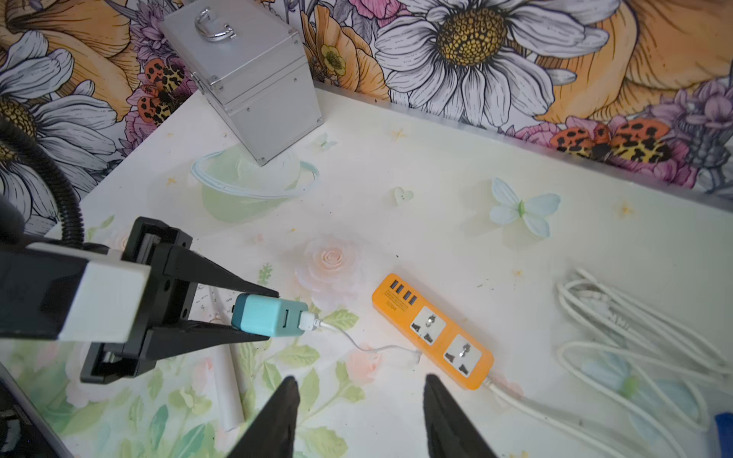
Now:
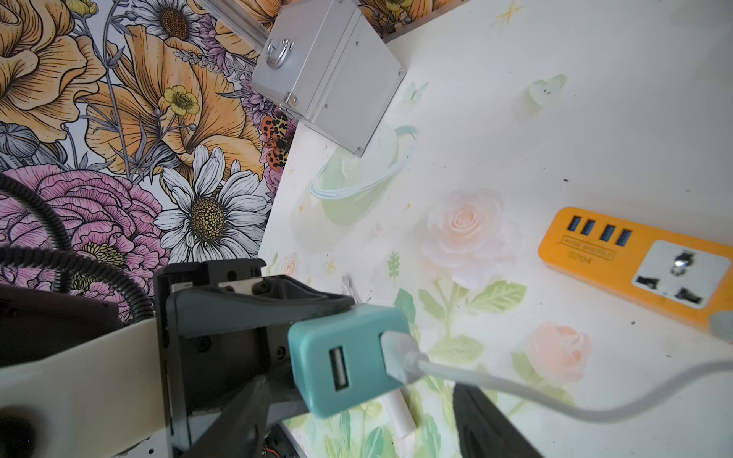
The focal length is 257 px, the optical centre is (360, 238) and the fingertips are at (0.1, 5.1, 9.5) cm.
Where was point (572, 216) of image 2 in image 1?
[394, 280]
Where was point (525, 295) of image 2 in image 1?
[356, 323]
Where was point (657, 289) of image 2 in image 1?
[418, 332]
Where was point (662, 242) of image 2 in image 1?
[426, 307]
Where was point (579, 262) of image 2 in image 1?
[390, 308]
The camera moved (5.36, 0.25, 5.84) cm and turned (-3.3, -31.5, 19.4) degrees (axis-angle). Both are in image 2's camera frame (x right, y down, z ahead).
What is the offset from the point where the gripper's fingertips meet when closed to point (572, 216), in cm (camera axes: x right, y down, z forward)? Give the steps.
Same point in image 1: (394, 280)
Lens distortion: small, but non-square pixels can throw off triangulation
Depth ≈ 21.9 cm
Right of the camera ≈ 18.2 cm
Down from the camera ≈ -1.8 cm
Offset = (right, down, depth) − fingertips = (18.2, -1.8, 21.9) − (0.1, 5.1, 9.5) = (18.1, -6.9, 12.4) cm
Between the fingers? no
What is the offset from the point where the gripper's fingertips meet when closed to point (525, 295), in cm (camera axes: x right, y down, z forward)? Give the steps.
Same point in image 1: (356, 323)
Lens distortion: small, but non-square pixels can throw off triangulation
Depth ≈ 25.6 cm
Right of the camera ≈ 16.5 cm
Down from the camera ≈ 5.2 cm
Offset = (right, down, depth) − fingertips = (16.5, 5.2, 25.6) − (0.1, 5.1, 9.5) = (16.4, 0.1, 16.1) cm
Between the fingers? no
